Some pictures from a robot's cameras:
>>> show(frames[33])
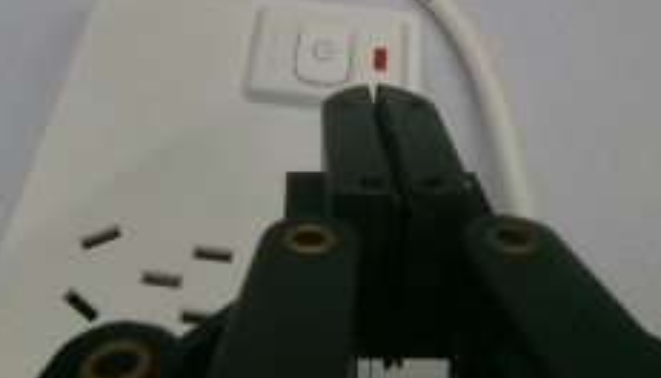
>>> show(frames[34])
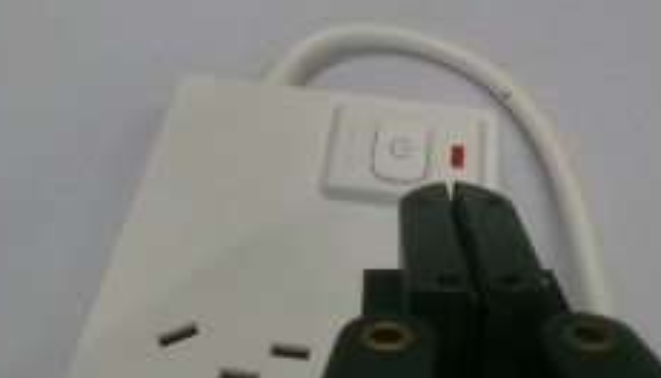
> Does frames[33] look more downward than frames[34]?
Yes.
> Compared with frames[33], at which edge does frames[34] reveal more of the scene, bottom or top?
Top.
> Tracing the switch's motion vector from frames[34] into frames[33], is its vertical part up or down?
Up.
